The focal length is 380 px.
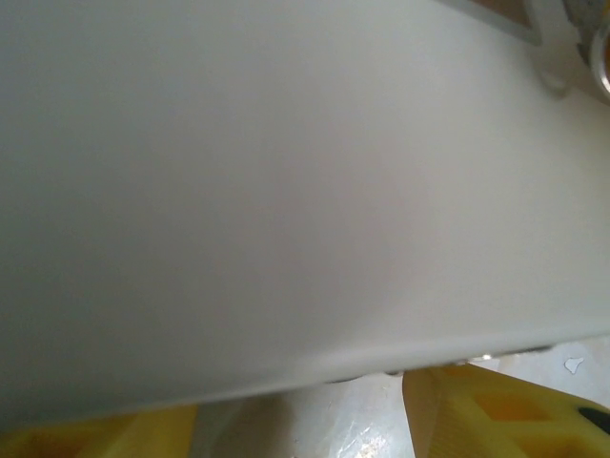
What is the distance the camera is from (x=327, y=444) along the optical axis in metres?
0.113

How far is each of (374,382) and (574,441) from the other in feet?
0.241

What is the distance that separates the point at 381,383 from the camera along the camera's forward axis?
12.7 centimetres

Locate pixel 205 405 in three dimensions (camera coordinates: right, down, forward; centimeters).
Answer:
(-2.5, 4.7, 10.0)

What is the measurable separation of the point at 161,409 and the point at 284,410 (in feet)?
0.166

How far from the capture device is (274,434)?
107 millimetres

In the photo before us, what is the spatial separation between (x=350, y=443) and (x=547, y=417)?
0.227 feet

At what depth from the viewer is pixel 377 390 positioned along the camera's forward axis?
0.125 meters

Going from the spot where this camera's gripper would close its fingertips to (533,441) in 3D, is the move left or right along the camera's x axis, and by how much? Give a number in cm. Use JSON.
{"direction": "right", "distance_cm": 3.6}

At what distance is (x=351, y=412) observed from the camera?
11.9 centimetres

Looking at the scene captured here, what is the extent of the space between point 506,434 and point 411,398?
0.100ft

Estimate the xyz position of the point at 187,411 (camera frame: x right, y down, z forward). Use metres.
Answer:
(-0.025, 0.040, 0.084)

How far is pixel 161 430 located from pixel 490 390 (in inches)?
2.45

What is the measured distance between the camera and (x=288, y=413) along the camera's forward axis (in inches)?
4.33

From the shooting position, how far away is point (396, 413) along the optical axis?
0.126 metres

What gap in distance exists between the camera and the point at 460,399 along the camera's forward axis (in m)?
0.067

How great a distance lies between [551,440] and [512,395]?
1.2 centimetres

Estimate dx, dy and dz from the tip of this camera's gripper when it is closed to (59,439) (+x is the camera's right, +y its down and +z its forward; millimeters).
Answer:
(-39, -1, -35)

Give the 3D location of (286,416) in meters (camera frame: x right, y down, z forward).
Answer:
(-0.004, 0.054, 0.110)

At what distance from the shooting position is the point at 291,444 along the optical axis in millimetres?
108
